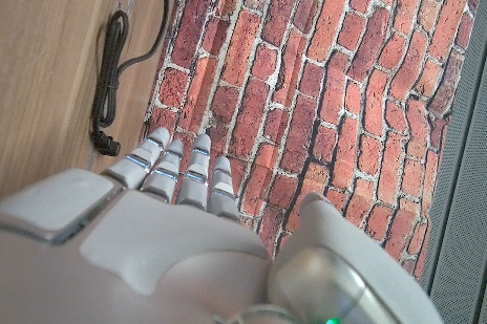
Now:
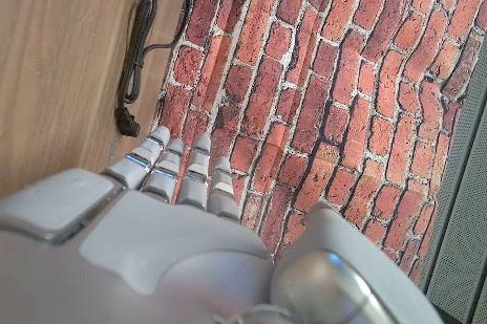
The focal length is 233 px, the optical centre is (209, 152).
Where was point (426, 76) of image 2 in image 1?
[411, 93]
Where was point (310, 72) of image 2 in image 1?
[296, 93]
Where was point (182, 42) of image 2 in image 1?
[167, 64]
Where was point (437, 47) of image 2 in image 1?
[420, 66]
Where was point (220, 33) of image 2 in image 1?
[207, 55]
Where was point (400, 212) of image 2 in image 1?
[393, 232]
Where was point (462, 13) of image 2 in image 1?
[442, 33]
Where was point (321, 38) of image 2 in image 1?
[307, 59]
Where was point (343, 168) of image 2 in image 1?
[334, 188]
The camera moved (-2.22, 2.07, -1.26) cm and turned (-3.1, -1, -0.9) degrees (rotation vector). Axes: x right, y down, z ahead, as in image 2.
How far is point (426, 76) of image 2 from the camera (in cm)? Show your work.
In image 1: (411, 93)
Lens distortion: small
Without the rotation = (411, 93) rotated by (3.1, 1, 0.9) degrees = (422, 82)
Shift in y = 82 - 76 = 6 px, too small to triangulate
Estimated depth ≈ 67.4 cm
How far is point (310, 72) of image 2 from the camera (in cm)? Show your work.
In image 1: (296, 93)
Lens distortion: small, but non-square pixels can throw off triangulation
Estimated depth ≈ 61.4 cm
